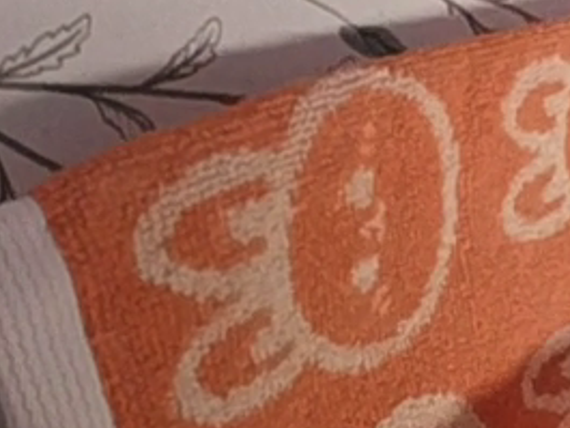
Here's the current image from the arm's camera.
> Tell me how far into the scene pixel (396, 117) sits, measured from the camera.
12.2 cm
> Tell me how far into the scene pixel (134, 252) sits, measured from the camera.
9.7 cm
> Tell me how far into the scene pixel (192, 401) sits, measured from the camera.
10.5 cm
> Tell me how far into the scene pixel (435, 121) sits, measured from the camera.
12.8 cm
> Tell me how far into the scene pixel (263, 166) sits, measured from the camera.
10.8 cm
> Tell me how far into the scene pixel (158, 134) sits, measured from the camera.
10.1 cm
